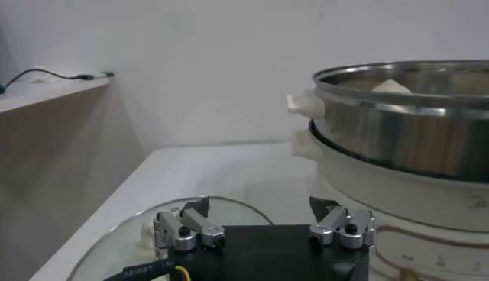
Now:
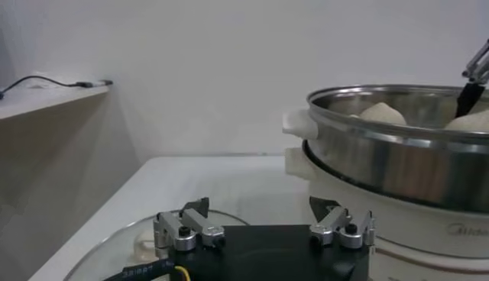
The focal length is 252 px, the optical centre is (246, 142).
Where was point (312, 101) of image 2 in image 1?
[319, 79]
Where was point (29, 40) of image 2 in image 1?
[28, 34]
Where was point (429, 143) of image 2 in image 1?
[444, 111]
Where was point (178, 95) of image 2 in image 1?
[180, 84]
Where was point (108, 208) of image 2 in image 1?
[115, 198]
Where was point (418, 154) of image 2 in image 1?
[433, 124]
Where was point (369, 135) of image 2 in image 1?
[379, 107]
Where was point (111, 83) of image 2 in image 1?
[113, 75]
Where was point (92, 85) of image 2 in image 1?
[93, 78]
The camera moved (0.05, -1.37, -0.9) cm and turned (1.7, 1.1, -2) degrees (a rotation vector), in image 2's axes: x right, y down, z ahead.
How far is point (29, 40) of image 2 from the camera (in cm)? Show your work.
Same point in image 1: (28, 34)
Lens distortion: small
With the camera's turn undone = (28, 34) rotated by (-1.7, -1.1, 2) degrees = (26, 33)
Shift in y = 33 - 40 = -7 px, too small to triangulate
Depth by eye ~ 65.5 cm
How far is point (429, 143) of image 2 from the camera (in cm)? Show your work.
Same point in image 1: (444, 111)
Lens distortion: small
With the camera's turn undone = (444, 111) rotated by (-1.7, -1.1, 2) degrees = (437, 126)
Shift in y = 126 - 143 = -17 px
Pixels from centre = 126 - 142 = -16 px
Depth = (focal length * move down - pixels from centre * move ahead) / shift = (252 * (-1.37) - (-16) * (-0.9)) / (-17) = (-345.24 - 14.4) / (-17) = -359.64 / (-17) = 21.2 cm
